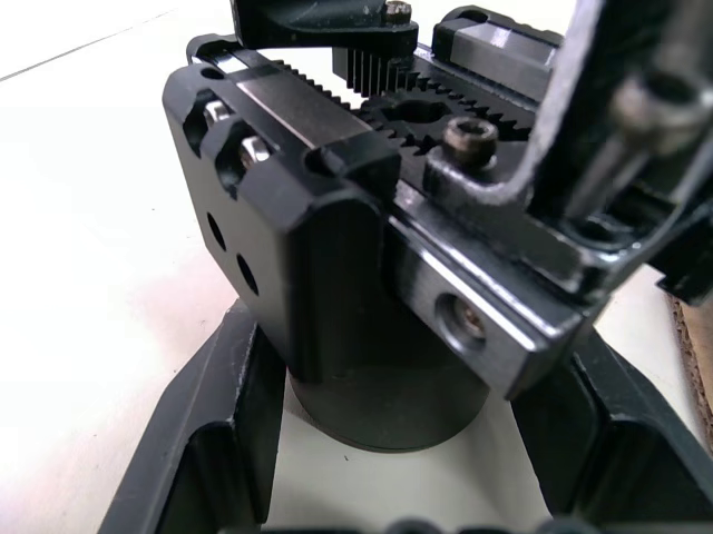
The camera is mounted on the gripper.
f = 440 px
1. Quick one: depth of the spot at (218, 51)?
Around 6.8 centimeters.
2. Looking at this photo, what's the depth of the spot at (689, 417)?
Estimated at 9.4 centimeters.
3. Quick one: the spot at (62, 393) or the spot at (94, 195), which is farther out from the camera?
The spot at (94, 195) is further away.
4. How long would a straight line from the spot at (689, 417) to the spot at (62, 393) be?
The distance is about 13.6 centimeters.
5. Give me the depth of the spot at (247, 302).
I'd estimate 6.3 centimeters.
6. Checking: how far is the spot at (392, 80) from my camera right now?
About 7.6 centimeters from the camera.
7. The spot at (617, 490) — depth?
The depth is 6.1 centimeters.
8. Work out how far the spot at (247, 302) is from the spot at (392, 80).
approx 4.5 centimeters
